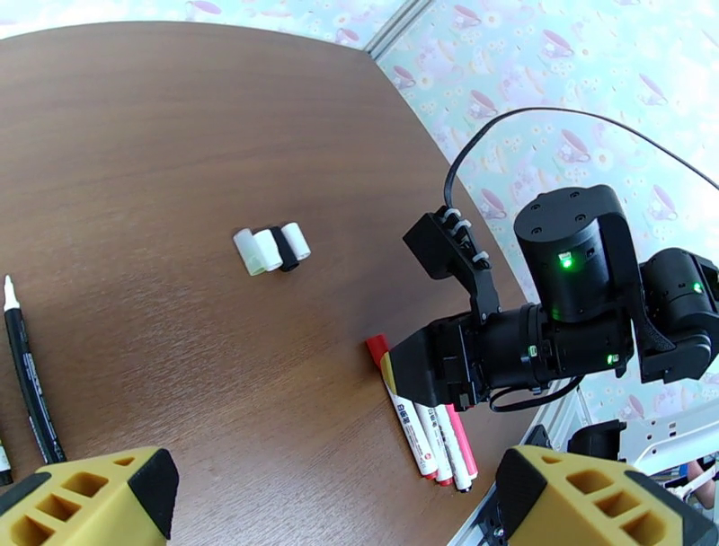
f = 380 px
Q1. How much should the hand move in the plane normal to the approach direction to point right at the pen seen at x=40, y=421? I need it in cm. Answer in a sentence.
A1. In the gripper's frame, pointing the fingers straight at the pen seen at x=40, y=421 calls for a shift of 17.7 cm to the left and 5.5 cm down.

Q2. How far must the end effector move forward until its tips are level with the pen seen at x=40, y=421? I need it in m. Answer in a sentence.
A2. The forward offset of the pen seen at x=40, y=421 from the gripper's fingertips along the approach axis is 0.041 m.

